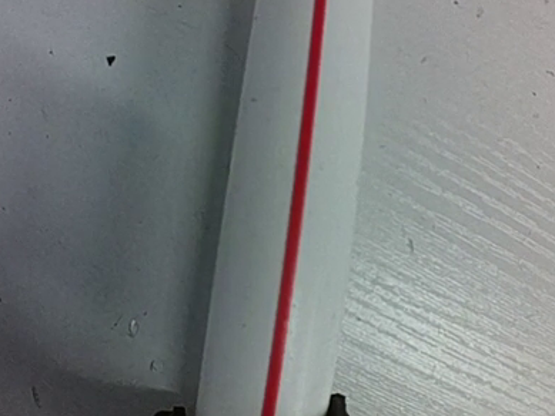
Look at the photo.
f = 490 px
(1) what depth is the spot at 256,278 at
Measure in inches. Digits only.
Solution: 4
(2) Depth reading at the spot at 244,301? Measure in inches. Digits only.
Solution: 4
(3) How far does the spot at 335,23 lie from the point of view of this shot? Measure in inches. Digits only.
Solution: 4
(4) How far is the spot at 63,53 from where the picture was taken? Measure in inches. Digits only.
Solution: 4
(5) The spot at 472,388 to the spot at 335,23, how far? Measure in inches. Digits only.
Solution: 4
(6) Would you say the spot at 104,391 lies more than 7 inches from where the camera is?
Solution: nope
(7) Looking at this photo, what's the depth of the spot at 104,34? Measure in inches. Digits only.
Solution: 4
